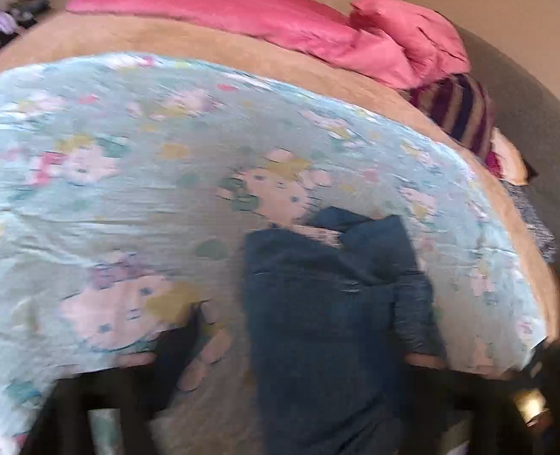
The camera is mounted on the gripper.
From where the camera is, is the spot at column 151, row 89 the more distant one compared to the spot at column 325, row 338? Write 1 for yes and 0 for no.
1
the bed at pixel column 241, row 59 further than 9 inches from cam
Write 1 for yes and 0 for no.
1
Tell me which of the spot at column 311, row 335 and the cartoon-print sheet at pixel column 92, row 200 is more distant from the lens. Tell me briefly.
The cartoon-print sheet at pixel column 92, row 200, it's more distant.
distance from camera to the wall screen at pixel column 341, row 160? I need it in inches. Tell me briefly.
I don't see a wall screen.
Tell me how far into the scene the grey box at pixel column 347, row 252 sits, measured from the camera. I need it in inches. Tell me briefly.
I can't find the grey box in this picture.
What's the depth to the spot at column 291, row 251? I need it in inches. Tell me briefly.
7.2 inches from the camera.
